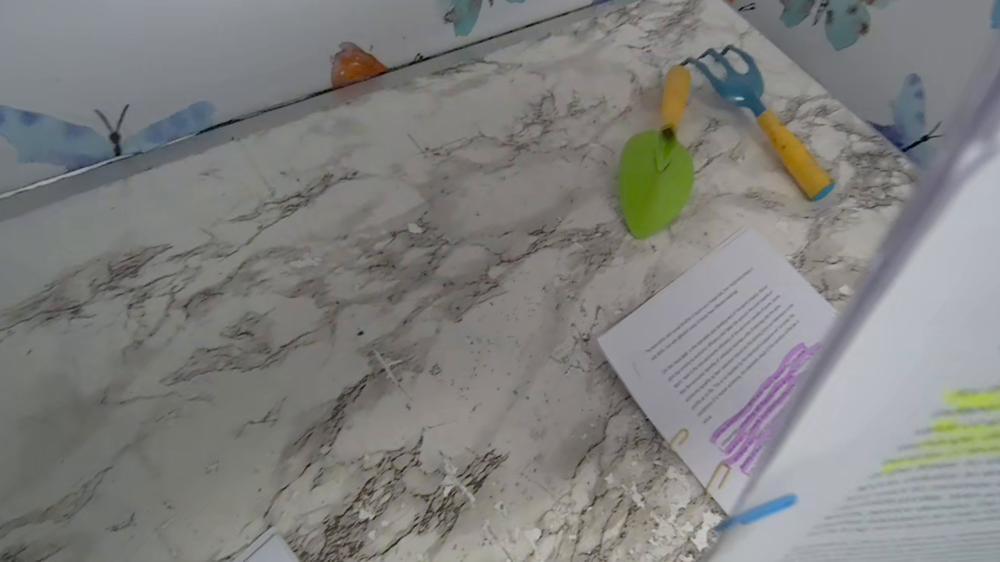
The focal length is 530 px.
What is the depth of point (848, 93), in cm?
69.6
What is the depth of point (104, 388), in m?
0.323
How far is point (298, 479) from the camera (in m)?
0.320
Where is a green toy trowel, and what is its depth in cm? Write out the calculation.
Location: (657, 173)
Edges: (622, 151), (687, 151)
Apparent size = 687 - 622 = 65 px
Real size ≈ 6.2 cm
Depth = focal length · real size / apparent size = 530 · 6.2 / 65 = 50.6 cm
